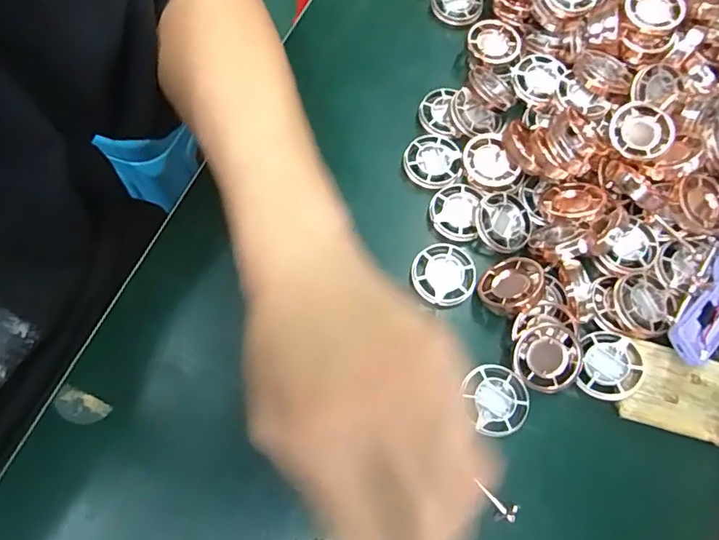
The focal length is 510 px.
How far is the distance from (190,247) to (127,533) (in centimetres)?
16.9

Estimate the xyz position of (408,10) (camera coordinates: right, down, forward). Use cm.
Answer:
(3.9, -20.6, 40.3)

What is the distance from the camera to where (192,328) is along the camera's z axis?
32.7 centimetres

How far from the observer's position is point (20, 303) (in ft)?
1.042

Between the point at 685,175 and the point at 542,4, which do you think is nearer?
the point at 685,175

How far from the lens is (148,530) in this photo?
0.277 metres

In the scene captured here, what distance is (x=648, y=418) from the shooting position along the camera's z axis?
286mm

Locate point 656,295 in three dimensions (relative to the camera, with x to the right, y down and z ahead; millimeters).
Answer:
(178, 15, 305)

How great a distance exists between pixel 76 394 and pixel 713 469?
14.12 inches

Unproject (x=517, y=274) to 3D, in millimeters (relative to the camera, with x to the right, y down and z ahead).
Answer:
(96, 2, 309)

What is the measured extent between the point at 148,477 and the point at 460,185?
259 mm

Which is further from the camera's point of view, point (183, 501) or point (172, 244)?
point (172, 244)

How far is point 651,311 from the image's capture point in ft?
0.989

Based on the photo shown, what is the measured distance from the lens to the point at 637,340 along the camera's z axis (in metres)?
0.299

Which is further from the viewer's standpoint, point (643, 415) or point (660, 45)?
point (660, 45)

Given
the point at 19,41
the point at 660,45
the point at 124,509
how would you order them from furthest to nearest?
the point at 660,45, the point at 124,509, the point at 19,41

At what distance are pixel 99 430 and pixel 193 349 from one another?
0.068 metres

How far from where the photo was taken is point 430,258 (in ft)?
1.041

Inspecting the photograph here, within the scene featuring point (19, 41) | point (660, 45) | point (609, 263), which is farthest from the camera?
point (660, 45)

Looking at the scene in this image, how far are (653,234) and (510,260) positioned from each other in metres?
0.095

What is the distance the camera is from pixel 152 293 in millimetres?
324

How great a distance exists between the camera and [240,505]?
0.283m

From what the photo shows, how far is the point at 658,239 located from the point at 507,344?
118 mm
